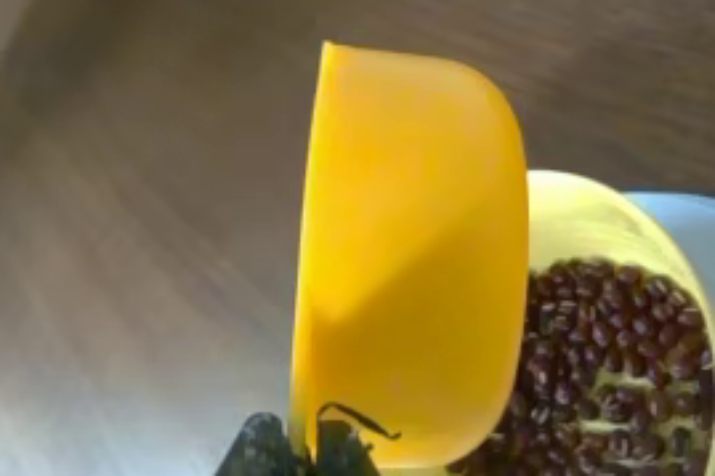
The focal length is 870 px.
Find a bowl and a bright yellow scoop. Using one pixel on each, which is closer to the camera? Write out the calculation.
Bowl: pixel (586, 222), depth ≈ 24.3 cm
Bright yellow scoop: pixel (413, 248), depth ≈ 10.8 cm
Depths: 10.8 < 24.3
Closer to the camera: bright yellow scoop
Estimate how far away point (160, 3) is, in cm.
66.5
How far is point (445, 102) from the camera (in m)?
0.122
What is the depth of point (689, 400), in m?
0.223
